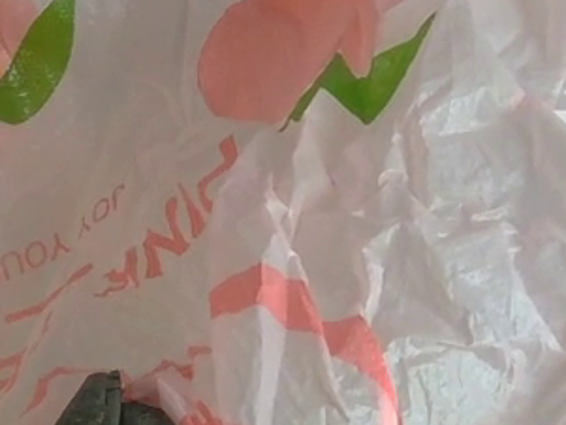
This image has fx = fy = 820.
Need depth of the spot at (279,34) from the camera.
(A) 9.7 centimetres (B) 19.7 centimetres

B

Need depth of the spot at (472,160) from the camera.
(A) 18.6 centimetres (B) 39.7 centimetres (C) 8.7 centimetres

A

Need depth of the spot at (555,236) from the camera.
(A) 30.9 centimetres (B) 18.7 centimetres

B

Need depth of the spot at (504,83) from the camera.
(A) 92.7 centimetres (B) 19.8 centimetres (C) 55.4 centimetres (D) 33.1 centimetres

B

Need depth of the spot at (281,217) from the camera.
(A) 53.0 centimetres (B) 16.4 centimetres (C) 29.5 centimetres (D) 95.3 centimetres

B

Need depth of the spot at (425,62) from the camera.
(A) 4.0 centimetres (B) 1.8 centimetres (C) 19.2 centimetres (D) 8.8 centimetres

C

